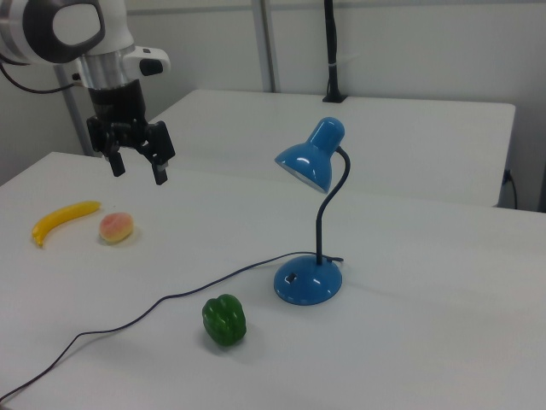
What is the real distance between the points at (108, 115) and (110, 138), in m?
0.063
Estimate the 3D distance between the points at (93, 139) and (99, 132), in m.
0.016
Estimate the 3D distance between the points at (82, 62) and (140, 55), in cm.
8.0
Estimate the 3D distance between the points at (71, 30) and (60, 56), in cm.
3.5
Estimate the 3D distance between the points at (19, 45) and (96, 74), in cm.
11.6
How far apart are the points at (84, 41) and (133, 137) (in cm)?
17.8
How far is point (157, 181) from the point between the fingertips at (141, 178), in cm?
4.8
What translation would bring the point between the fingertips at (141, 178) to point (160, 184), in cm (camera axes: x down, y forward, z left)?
1.1, -2.9, -3.9
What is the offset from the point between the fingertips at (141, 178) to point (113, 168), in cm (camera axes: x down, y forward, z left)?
-1.6, 0.4, 4.8
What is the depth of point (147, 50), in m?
0.764
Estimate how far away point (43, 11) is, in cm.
60.9
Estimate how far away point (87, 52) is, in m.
0.709
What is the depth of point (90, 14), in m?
0.653
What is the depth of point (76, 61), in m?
0.731
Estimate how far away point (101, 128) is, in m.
0.837
